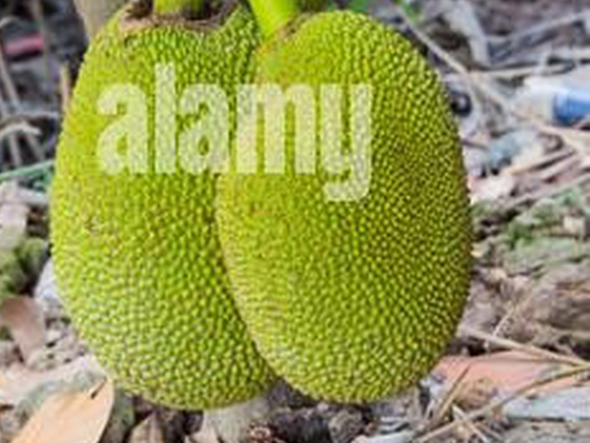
**Question:** Could you tell me how far apart the jackfruit at column 153, row 210 and the point at column 207, row 212 really are? (Unit: cm) Leave out the unit.
**Answer:** 5

**Question:** Estimate the camera's range to the jackfruit at column 153, row 210. (Unit: cm) Leave out the unit.
**Answer:** 189

**Question:** Quick sanity check: the point at column 207, row 212 more than 400 centimetres out from the camera? (yes/no)
**Answer:** no

**Question:** does the camera sit more than 120 centimetres from the point at column 311, row 276
(yes/no)
**Answer:** yes

**Question:** Could you estimate how far the point at column 235, row 146 is from the camera? (Unit: cm) Leave out the unit.
**Answer:** 187

**Question:** Give me the range from the camera to the point at column 275, row 278. (Unit: cm) Leave out the unit.
**Answer:** 183

